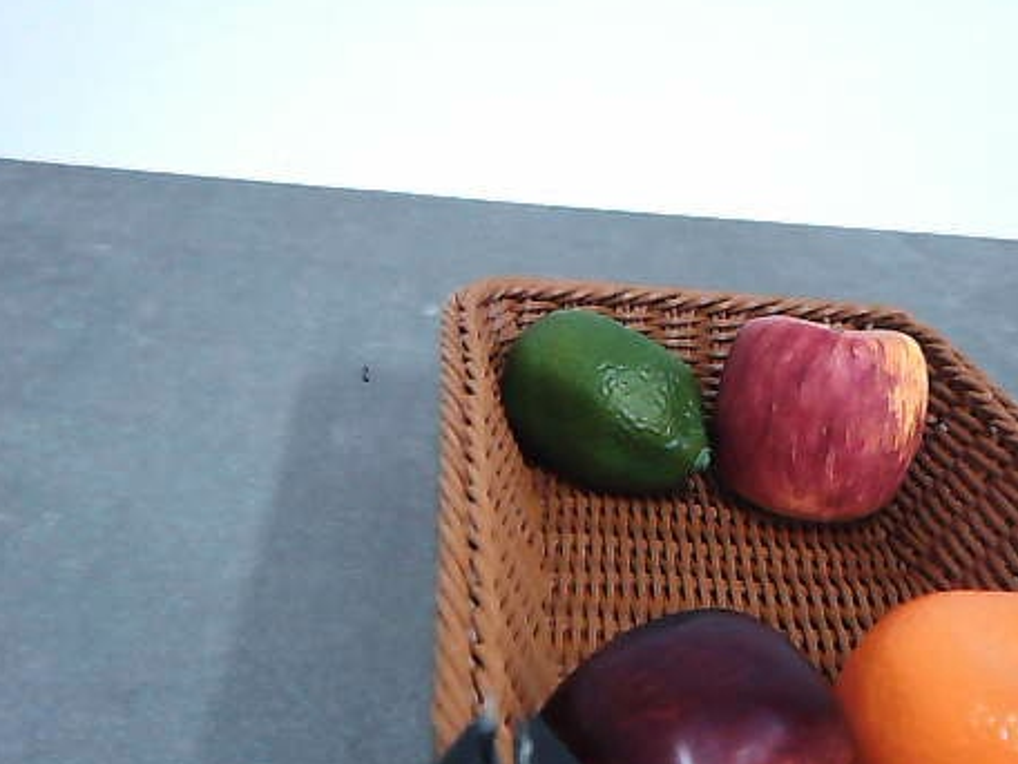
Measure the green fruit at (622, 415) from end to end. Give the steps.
Real size ≈ 8.2 cm
Opposite edges: (510, 355), (708, 462)
Apparent size = √((708 - 510)² + (462 - 355)²) = 225 px
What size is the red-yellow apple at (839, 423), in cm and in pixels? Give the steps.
Real size ≈ 6.8 cm
Opposite edges: (718, 407), (921, 435)
Apparent size = √((921 - 718)² + (435 - 407)²) = 205 px
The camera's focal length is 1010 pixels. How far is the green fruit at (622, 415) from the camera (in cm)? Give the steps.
Depth = focal length · real size / apparent size = 1010 · 8.2 / 225 = 36.8 cm
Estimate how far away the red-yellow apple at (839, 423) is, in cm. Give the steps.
Depth = focal length · real size / apparent size = 1010 · 6.8 / 205 = 33.5 cm
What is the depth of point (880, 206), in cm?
72.7
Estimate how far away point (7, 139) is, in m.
0.666
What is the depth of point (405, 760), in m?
0.275
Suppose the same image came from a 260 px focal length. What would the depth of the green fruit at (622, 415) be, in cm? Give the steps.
Depth = focal length · real size / apparent size = 260 · 8.2 / 225 = 9.5 cm
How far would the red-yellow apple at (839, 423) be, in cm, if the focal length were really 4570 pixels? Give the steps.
Depth = focal length · real size / apparent size = 4570 · 6.8 / 205 = 151.6 cm
